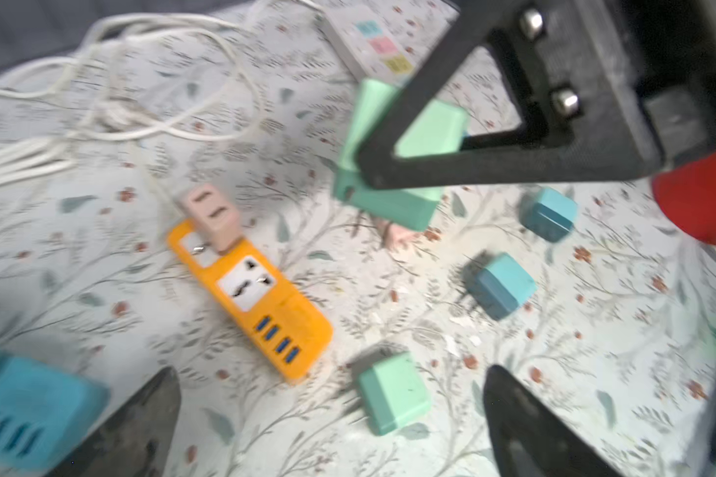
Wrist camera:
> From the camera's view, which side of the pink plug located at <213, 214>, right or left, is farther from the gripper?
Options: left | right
left
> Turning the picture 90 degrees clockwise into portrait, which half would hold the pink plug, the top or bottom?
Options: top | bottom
top
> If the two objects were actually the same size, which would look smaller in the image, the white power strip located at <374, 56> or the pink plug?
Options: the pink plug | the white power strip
the white power strip
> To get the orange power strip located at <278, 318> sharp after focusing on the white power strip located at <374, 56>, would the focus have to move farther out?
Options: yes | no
no
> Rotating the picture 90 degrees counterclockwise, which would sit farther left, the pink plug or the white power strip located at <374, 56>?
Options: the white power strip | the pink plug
the white power strip
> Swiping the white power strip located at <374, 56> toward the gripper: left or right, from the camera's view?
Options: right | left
left
